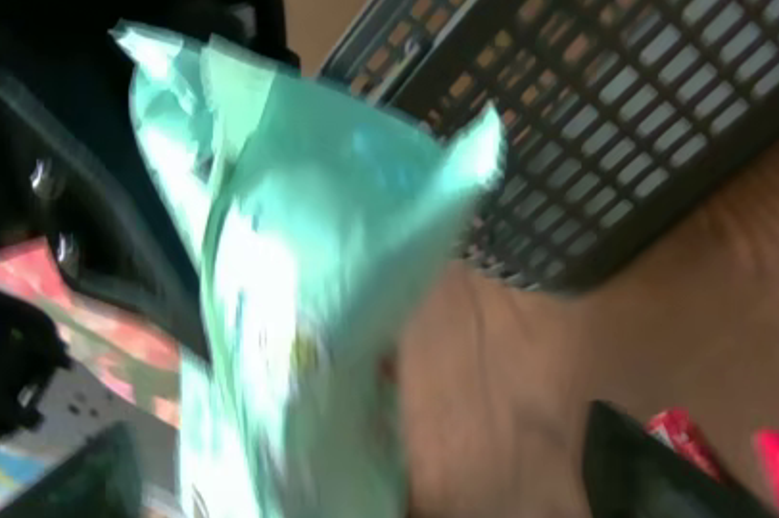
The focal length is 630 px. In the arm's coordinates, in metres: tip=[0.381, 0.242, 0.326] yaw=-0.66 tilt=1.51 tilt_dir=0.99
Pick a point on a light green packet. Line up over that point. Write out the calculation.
Light green packet: at (319, 198)
Where the gripper would land: (344, 463)
Gap right in the picture ≈ 0.031 m (measured parallel to the ground, though from here the point appears left of the landing spot)
Gap up in the picture ≈ 0.004 m
Picture right, in the arm's axes = (cos(yaw), sin(yaw)) = (cos(-0.66), sin(-0.66)) = (0.790, -0.613)
Picture up, in the arm's axes = (-sin(yaw), cos(yaw)) = (0.613, 0.790)
Move = gap right × picture right + gap up × picture up = 0.031 × (0.790, -0.613) + 0.004 × (0.613, 0.790) = (0.027, -0.016) m
New position = tip + move = (0.381, 0.242) + (0.027, -0.016) = (0.408, 0.226) m
Distance to move = √(0.027² + (-0.016)²) = 0.031 m
Lined up before the move (within 0.02 m)? 0.031 ≥ 0.02, so no
